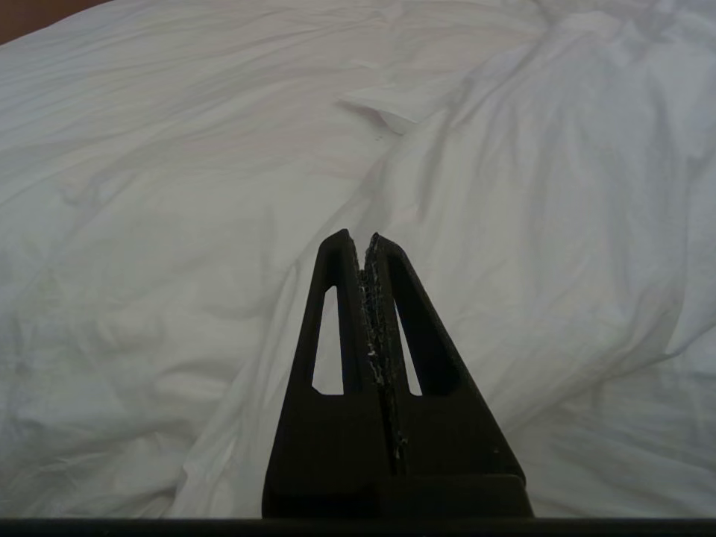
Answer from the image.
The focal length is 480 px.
the duvet at 110,247 observed depth (centimetres)	42
relative depth the spot at pixel 191,28 wrt the spot at pixel 141,287 (centimetres)	57
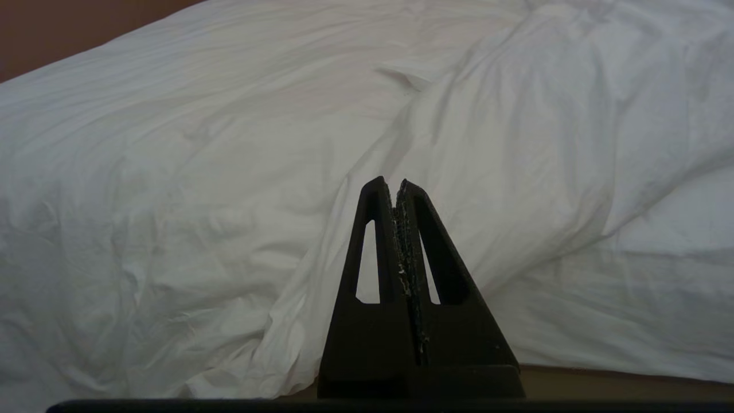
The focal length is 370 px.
the flatter white sheet at 630,297 observed depth (centimetres)	45
relative depth the spot at pixel 661,281 wrt the spot at pixel 535,228 (centimetres)	6
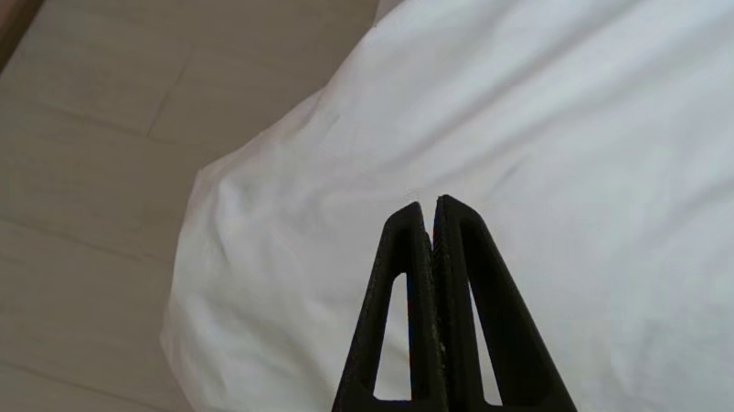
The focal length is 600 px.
the spot at pixel 460,151 observed depth (centimetres)	35
relative depth the spot at pixel 243,77 wrt the spot at pixel 200,279 (centimetres)	73
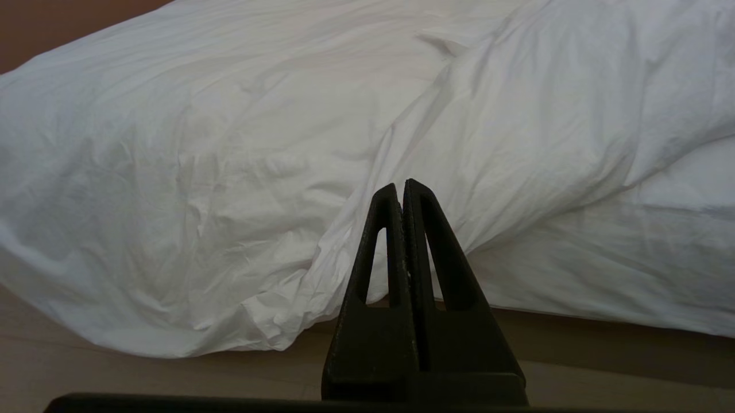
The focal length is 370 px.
the spot at pixel 280,93 observed depth (centimetres)	55
